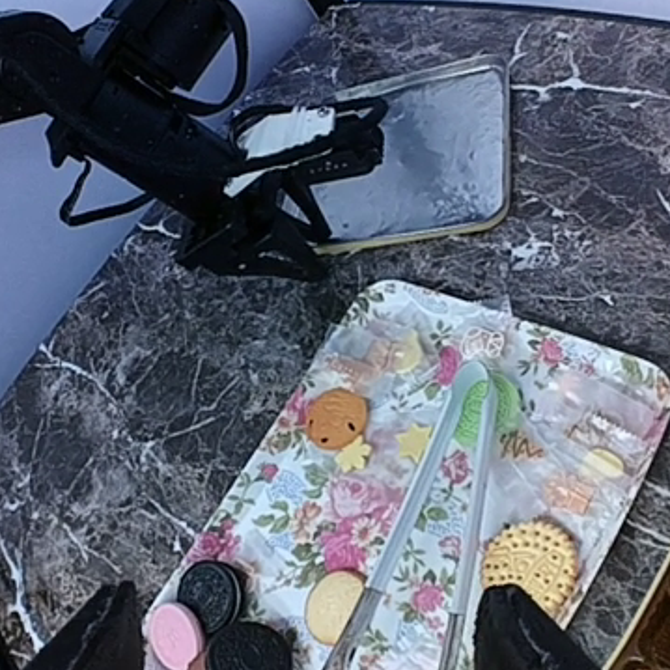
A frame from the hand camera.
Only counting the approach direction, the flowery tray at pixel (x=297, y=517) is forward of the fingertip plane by 21 cm.
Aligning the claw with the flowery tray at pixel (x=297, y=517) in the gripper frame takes 1 cm left and 19 cm down.
